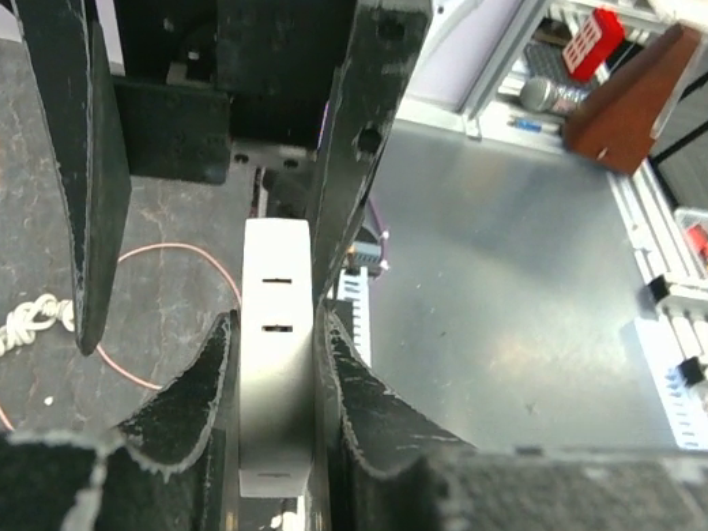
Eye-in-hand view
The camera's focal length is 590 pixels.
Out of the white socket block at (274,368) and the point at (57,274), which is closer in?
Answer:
The white socket block at (274,368)
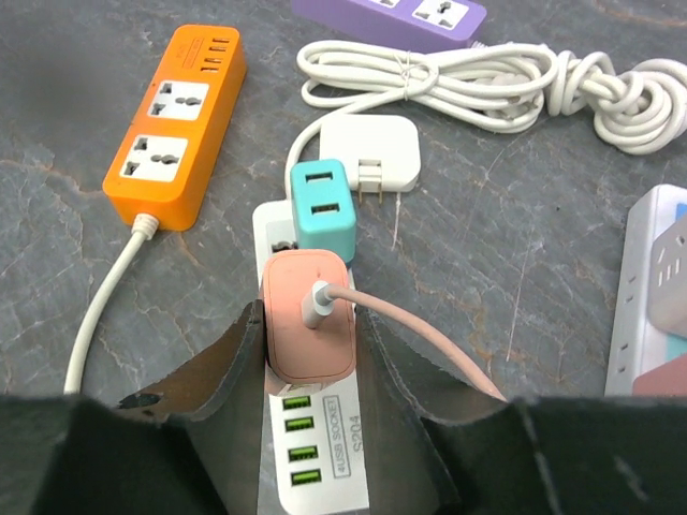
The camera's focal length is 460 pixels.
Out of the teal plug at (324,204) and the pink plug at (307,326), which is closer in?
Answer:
The pink plug
